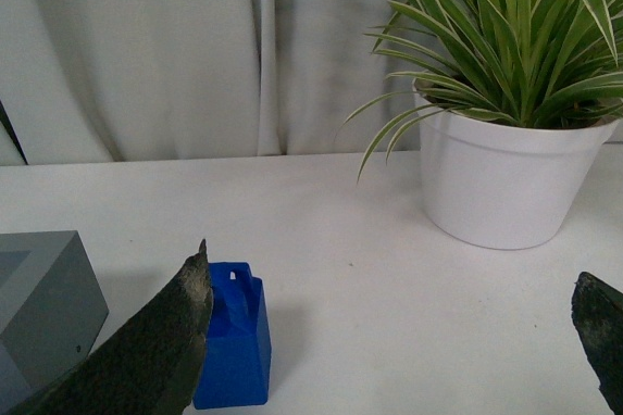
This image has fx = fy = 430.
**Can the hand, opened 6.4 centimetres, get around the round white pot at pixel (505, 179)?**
no

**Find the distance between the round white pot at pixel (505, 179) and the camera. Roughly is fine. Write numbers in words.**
thirty-six centimetres

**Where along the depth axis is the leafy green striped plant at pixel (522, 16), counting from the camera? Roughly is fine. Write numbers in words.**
thirty-two centimetres

